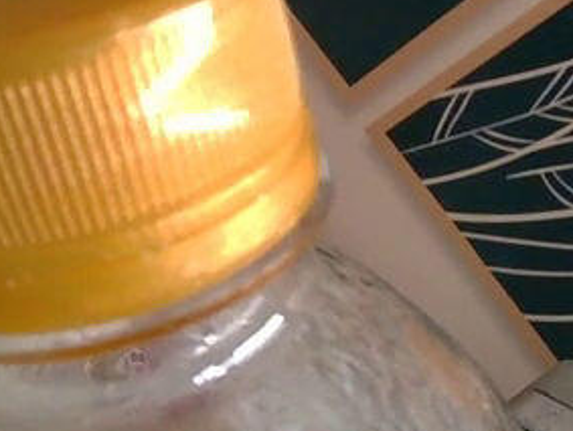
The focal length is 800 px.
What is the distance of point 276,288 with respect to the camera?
89 millimetres

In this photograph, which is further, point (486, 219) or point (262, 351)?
point (486, 219)

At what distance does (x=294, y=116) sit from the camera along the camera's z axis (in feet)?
0.274

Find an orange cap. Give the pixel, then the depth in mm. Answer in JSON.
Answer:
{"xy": [73, 136], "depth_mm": 67}

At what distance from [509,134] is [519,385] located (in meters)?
0.204

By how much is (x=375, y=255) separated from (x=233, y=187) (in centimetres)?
56.4

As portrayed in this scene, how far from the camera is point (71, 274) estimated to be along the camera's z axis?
71 mm

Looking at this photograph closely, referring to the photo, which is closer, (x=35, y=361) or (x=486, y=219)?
(x=35, y=361)

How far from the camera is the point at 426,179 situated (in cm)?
60.0

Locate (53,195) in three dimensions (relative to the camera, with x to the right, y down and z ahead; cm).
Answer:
(-2.0, -0.2, 6.8)

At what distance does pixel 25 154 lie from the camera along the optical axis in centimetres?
6.6

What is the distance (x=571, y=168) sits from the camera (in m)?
0.563

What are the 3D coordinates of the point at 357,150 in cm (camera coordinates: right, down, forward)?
(5.2, -4.8, 60.8)

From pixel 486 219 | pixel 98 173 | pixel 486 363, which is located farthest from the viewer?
pixel 486 363

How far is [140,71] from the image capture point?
6.7 cm

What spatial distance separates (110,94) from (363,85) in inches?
20.97

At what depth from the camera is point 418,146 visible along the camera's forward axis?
23.32 inches
